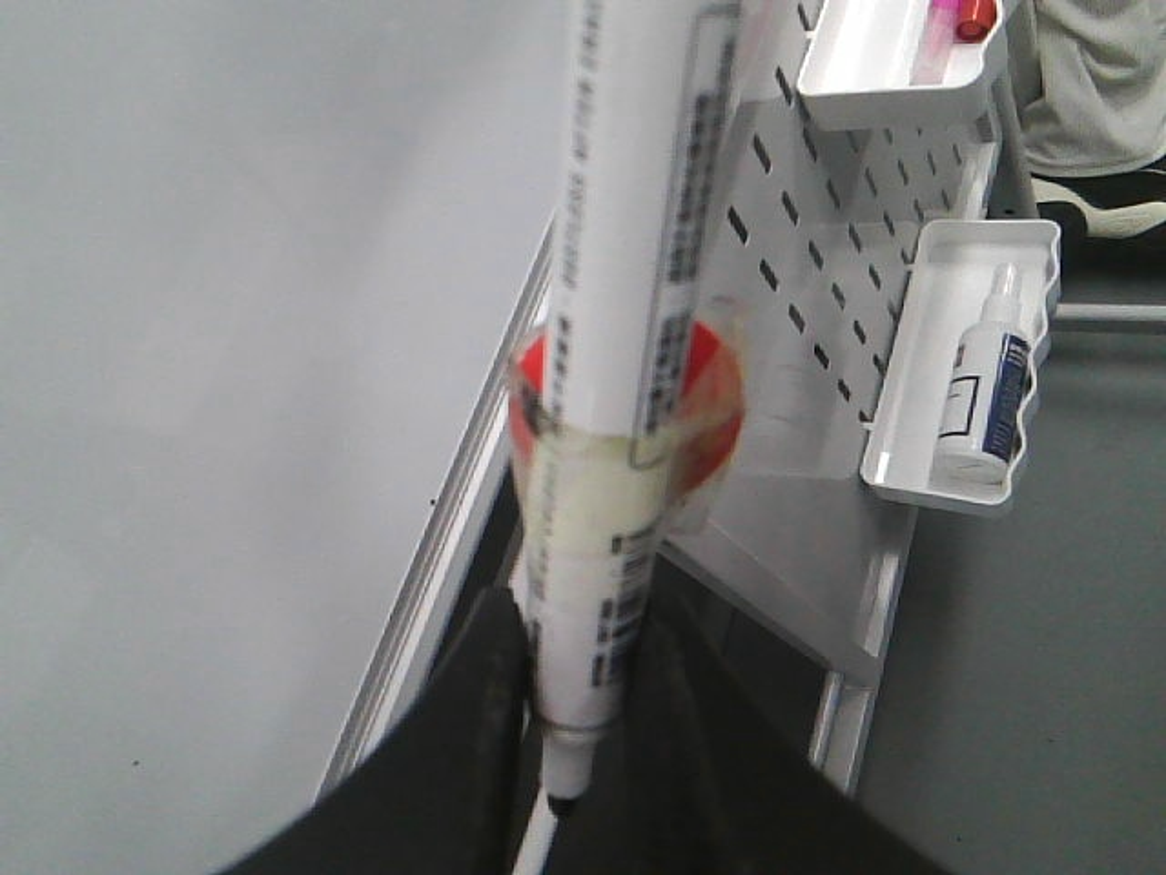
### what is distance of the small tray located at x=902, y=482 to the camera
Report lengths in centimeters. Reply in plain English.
From where the picture was taken, the small tray located at x=902, y=482 is about 55.2 cm away.

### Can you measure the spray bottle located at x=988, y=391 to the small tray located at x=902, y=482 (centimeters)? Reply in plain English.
Measured point to point, the spray bottle located at x=988, y=391 and the small tray located at x=902, y=482 are 7.3 cm apart.

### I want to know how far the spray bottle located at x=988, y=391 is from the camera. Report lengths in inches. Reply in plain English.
The estimated depth of the spray bottle located at x=988, y=391 from the camera is 20.9 in.

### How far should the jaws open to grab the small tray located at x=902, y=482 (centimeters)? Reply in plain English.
A grasp on the small tray located at x=902, y=482 requires a jaw opening of about 8.8 cm.

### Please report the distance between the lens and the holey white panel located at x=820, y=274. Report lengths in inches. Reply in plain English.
Measured from the camera, the holey white panel located at x=820, y=274 is 19.3 in away.

